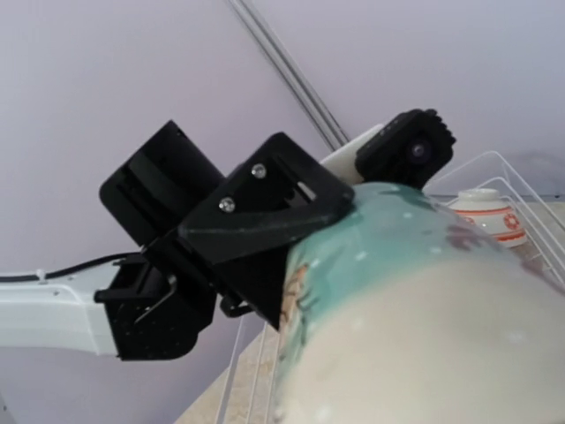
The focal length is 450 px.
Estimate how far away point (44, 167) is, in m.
0.656
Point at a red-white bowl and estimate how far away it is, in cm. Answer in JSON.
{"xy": [484, 212], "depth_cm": 48.1}
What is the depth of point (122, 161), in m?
0.719
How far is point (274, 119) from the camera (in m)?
0.865
